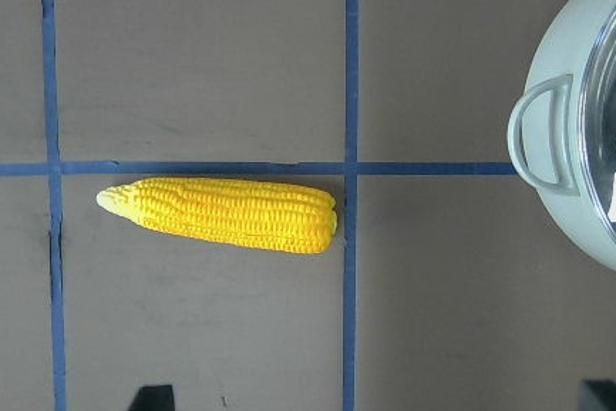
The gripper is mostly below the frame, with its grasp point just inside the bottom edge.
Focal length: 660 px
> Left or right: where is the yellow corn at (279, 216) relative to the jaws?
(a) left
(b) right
(a)
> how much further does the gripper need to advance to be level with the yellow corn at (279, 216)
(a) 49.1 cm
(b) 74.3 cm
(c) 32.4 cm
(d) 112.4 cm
(c)
